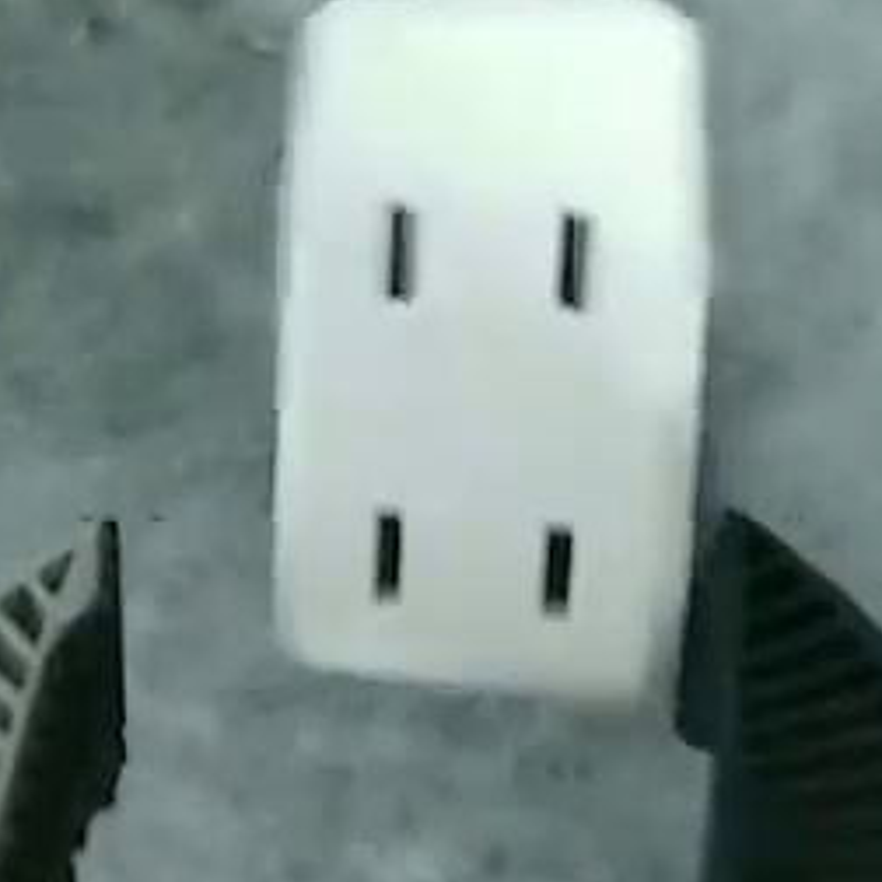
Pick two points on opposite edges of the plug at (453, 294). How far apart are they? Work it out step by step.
Actual size ≈ 3.3 cm
Edges: (282, 290), (706, 301)
Apparent size = √((706 - 282)² + (301 - 290)²) = 424 px
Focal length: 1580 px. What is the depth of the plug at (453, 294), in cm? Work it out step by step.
Distance = focal length · actual size / apparent size = 1580 · 3.3 / 424 = 12.3 cm
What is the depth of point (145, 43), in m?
0.13
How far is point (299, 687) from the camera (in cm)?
13.4
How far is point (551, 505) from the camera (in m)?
0.12
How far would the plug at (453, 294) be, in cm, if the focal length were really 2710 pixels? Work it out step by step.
Distance = focal length · actual size / apparent size = 2710 · 3.3 / 424 = 21.1 cm
